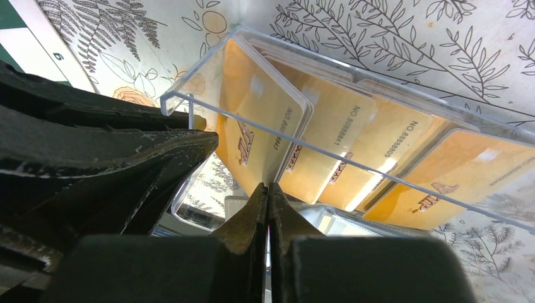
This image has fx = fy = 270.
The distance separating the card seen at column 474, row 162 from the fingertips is 10.6 cm.
